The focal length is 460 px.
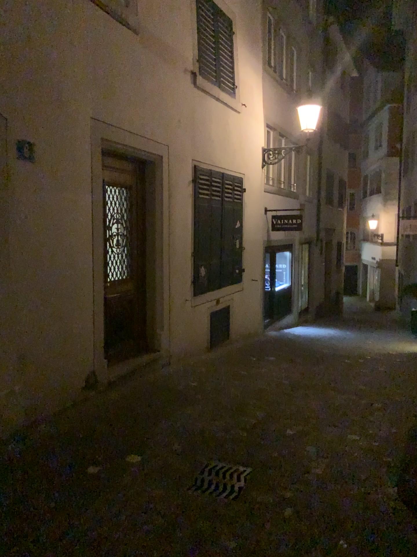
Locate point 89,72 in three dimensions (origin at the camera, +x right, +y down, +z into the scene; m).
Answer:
(-1.17, -1.98, 4.56)

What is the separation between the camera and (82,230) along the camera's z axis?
4625 mm

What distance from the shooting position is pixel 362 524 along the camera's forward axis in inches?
106

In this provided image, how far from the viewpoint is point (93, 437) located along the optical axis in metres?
3.92

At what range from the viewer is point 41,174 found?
400 cm

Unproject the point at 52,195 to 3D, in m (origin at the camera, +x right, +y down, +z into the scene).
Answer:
(-1.40, -0.69, 4.15)

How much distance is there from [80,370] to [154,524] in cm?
231

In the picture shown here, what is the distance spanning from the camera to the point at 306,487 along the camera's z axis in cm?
313

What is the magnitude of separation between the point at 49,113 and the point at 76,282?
159 cm

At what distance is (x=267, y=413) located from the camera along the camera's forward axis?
455cm

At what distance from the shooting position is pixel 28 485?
3.12m

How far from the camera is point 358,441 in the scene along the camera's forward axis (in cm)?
386

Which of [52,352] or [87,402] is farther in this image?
[87,402]

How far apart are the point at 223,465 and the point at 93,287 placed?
230 centimetres

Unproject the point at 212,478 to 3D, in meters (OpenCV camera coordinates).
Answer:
(0.04, 1.48, 3.31)

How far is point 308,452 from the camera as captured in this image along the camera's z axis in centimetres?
367

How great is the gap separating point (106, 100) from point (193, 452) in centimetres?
358

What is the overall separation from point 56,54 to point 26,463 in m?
3.41

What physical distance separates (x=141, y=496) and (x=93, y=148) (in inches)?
130
